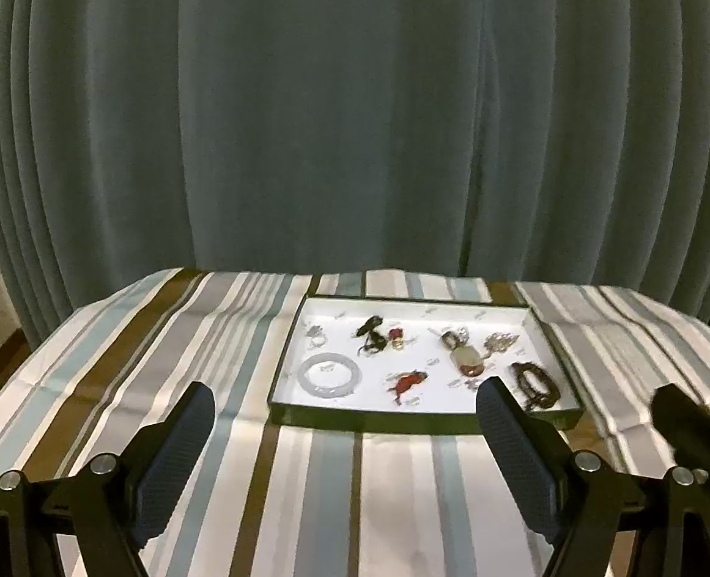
Between the striped cloth at (317,489) and the shallow rectangular tray at (403,423), which is at greater depth? Answer in JSON. -> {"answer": "shallow rectangular tray"}
Out of point (364,39) and point (615,226), which is closer in? Answer in JSON. -> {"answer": "point (364,39)"}
How far does point (573,244) lie from the point of view of this shot in centimeters? Answer in JSON. -> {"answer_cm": 89.7}
Which of point (632,381) or point (366,247) is the shorter distance from the camera? Answer in JSON. -> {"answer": "point (632,381)"}
In three-dimensional space, how far apart are the shallow rectangular tray at (403,423) and the striped cloth at (317,489) in centimeters? Answer in JSON. -> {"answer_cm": 10.3}
Find which of point (128,363) and point (391,574) lies farther from the camera. Answer in JSON. -> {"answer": "point (128,363)"}
